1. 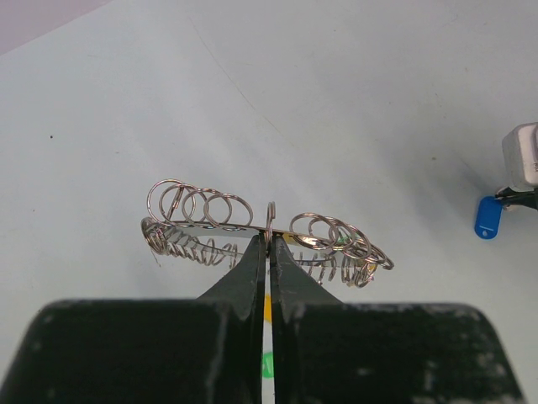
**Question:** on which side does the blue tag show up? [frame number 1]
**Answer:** Right

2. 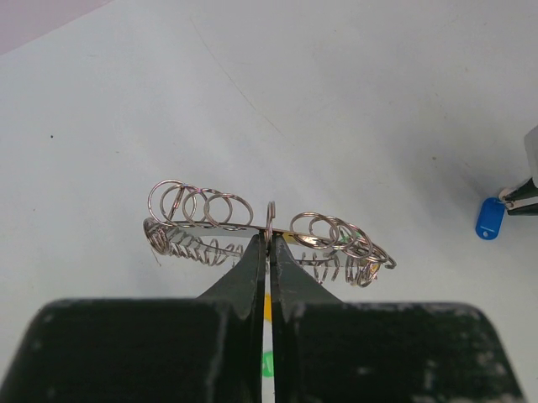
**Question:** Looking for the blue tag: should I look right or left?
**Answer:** Right

